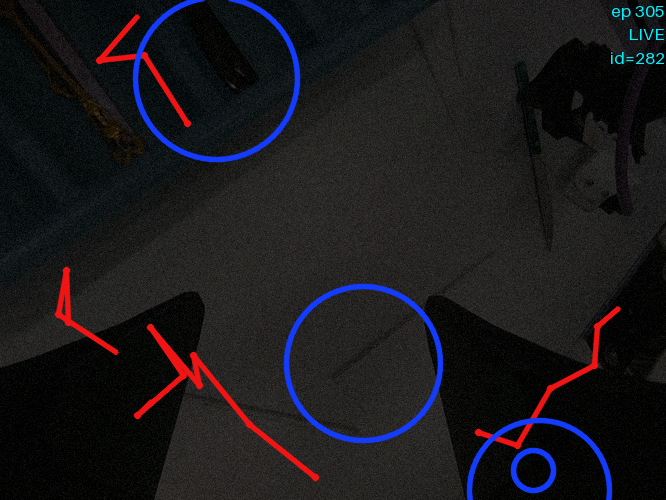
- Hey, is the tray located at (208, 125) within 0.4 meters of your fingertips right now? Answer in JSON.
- {"answer": true}
